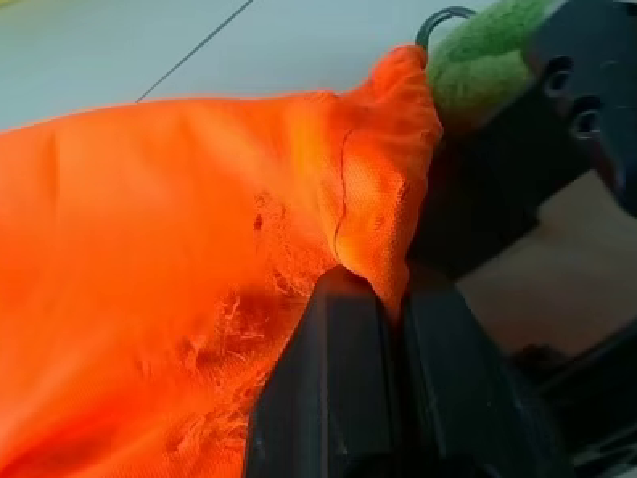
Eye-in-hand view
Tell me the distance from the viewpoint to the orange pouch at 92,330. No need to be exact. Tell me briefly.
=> In this image, the depth of the orange pouch at 92,330 is roughly 5 in.
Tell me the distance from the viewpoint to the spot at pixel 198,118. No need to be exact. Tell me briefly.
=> In this image, the depth of the spot at pixel 198,118 is roughly 5 in.
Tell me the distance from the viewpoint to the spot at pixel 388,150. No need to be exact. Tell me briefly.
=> In this image, the depth of the spot at pixel 388,150 is roughly 4 in.
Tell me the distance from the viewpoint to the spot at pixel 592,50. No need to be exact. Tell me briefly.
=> In this image, the depth of the spot at pixel 592,50 is roughly 4 in.
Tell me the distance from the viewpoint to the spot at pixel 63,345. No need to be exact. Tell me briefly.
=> In this image, the depth of the spot at pixel 63,345 is roughly 5 in.
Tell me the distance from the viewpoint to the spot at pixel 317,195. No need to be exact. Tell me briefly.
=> In this image, the depth of the spot at pixel 317,195 is roughly 4 in.
